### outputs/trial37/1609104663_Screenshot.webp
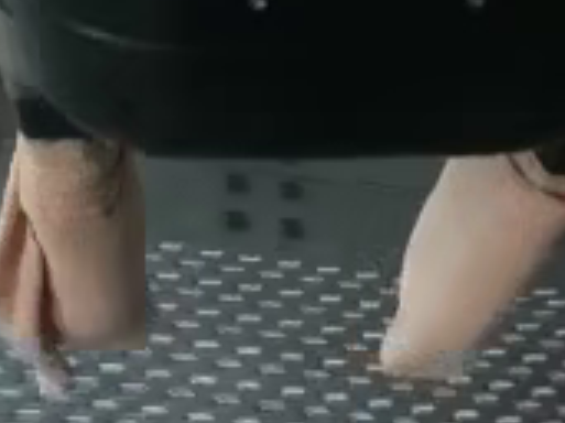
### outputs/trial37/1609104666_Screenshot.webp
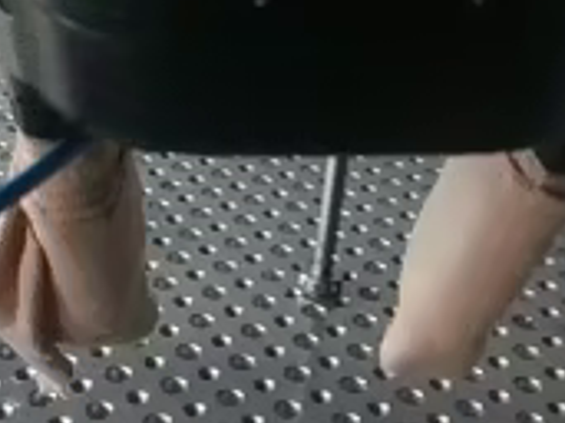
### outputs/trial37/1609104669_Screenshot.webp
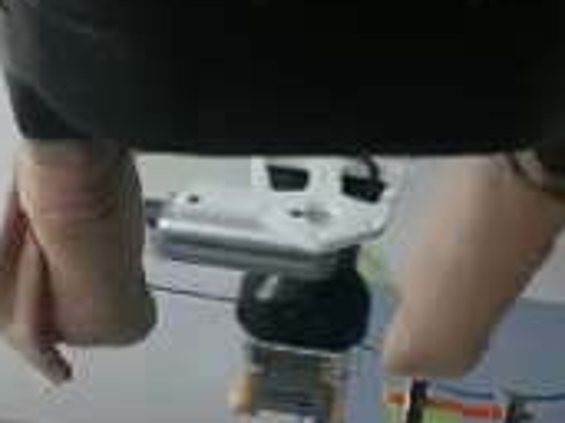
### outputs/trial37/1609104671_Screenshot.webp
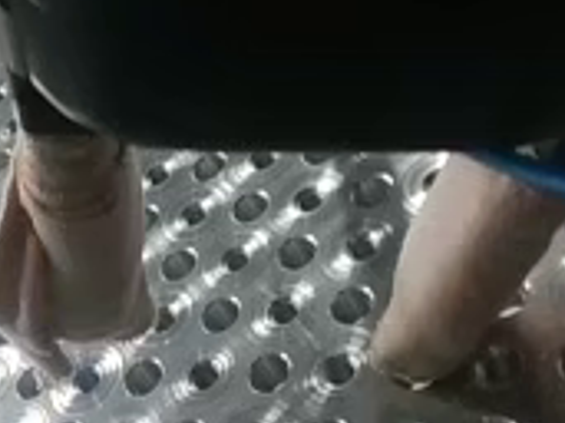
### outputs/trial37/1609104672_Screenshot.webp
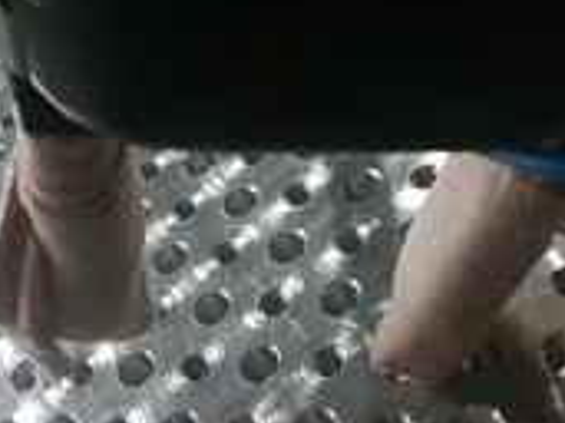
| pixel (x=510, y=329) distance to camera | 17.2 cm |
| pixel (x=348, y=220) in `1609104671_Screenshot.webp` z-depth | 20.3 cm |
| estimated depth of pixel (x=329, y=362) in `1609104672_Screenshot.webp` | 18.3 cm |
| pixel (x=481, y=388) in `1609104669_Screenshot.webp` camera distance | 95.3 cm |
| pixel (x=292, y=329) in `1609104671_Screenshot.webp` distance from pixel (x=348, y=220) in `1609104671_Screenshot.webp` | 2.7 cm |
